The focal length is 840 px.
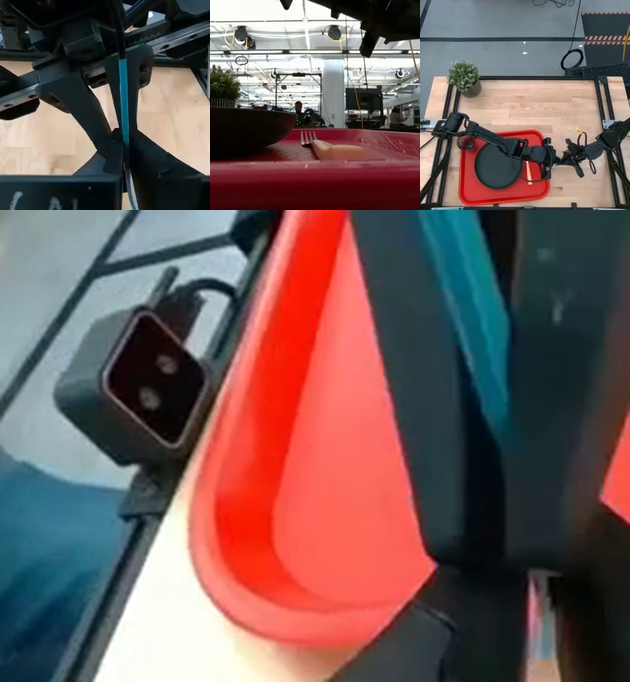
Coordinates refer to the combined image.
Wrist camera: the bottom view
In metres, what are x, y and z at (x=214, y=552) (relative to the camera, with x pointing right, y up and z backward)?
(-0.030, -0.033, -0.273)

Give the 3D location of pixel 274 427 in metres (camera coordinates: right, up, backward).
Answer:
(-0.014, 0.008, -0.322)

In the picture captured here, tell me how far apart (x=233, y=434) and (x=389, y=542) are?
3.05 inches

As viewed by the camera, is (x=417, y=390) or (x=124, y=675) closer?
(x=417, y=390)

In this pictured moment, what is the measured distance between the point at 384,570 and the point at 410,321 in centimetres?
18.4

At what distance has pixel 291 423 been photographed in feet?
1.074

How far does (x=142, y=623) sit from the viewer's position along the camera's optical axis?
299mm

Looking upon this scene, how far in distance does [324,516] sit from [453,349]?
210mm

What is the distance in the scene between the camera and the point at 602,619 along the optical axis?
0.070 metres

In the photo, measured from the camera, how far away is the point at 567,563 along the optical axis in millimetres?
80

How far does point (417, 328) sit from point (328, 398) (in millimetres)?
246

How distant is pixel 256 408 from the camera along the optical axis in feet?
1.055

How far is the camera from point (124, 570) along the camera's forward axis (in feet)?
1.060

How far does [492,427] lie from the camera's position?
80mm

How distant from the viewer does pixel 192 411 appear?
0.348 metres

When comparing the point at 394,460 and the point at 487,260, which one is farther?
the point at 394,460

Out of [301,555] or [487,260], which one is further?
[301,555]
